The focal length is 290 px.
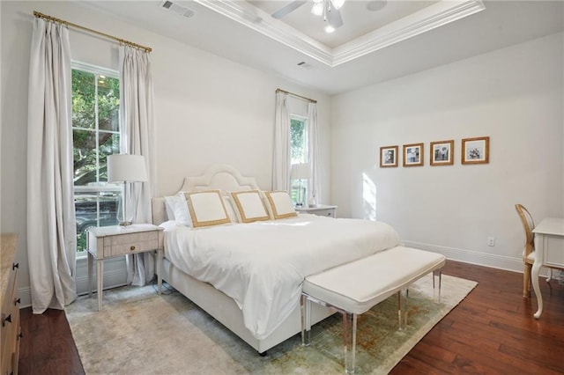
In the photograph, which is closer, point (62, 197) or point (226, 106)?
point (62, 197)

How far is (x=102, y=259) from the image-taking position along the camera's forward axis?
105 inches

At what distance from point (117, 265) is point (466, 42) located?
5135 mm

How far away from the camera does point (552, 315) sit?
262 centimetres

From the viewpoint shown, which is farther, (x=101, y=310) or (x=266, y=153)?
(x=266, y=153)

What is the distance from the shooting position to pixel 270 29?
3627mm

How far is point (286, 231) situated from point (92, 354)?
179 centimetres

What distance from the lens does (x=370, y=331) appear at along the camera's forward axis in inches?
92.5

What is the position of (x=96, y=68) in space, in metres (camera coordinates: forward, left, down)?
(3.19, 2.06, -1.32)

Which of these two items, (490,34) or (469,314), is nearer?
(469,314)

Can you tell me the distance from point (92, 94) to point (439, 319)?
4222 mm

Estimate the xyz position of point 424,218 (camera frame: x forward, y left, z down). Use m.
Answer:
(4.75, -2.35, 0.52)

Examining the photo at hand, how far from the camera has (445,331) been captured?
7.75ft

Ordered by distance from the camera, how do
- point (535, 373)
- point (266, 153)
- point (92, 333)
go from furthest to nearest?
point (266, 153), point (92, 333), point (535, 373)

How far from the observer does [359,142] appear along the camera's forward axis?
5.64 m

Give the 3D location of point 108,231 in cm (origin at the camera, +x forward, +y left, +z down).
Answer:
(281, 169, 43)

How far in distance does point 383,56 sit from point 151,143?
3.42 meters

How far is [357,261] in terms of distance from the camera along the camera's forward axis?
2.56m

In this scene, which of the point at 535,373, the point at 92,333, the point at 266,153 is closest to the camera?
the point at 535,373

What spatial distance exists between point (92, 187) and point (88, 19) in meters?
1.80

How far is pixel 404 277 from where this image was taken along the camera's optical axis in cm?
219

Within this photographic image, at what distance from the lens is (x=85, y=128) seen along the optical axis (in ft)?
10.4

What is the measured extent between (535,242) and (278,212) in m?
2.66
